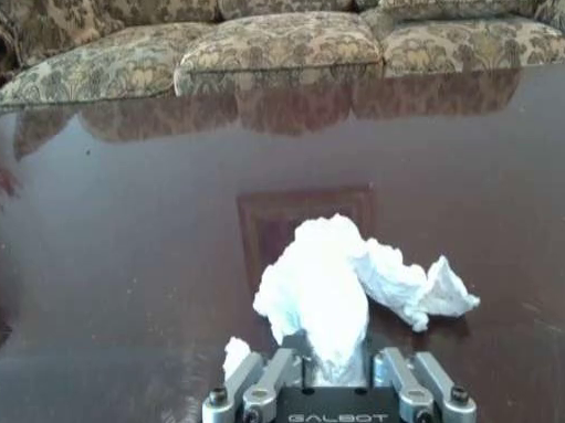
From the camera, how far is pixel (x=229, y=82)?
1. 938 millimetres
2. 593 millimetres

1

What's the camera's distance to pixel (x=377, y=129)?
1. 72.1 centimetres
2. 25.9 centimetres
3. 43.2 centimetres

3

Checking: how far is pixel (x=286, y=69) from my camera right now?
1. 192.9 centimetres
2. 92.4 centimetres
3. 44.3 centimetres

2

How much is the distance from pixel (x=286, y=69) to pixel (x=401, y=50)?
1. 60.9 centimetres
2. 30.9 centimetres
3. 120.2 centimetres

2

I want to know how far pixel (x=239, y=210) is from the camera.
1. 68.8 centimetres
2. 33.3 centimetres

2

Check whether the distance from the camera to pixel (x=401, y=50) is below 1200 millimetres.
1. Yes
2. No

1

